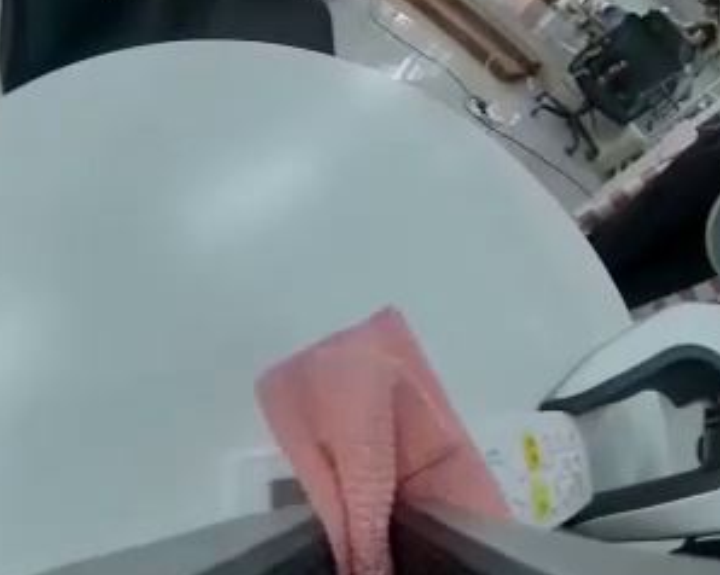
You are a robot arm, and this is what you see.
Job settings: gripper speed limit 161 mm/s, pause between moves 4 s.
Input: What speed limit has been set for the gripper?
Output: The gripper speed limit is 161 mm/s.
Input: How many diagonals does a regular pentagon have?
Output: A regular pentagon has five diagonals.
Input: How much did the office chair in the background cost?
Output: Can't tell from the photo.
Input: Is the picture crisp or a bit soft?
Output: A bit soft and blurry.
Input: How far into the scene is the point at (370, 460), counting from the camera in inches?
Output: 3.6 in
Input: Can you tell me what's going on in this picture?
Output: A gripper holds a piece of pink fabric over a round white table, with a cluttered room and an office chair in the background.
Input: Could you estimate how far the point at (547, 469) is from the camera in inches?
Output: 5.3 in
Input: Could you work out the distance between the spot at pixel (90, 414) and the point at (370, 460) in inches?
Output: 3.8 in
